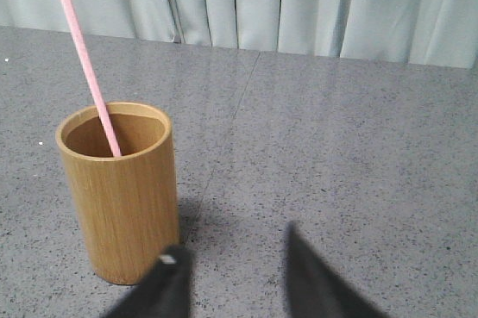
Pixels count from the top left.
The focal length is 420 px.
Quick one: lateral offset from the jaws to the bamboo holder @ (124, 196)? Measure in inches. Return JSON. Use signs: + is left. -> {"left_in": 3.0}
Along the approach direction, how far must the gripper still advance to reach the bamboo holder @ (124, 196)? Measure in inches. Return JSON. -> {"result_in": 6.9}
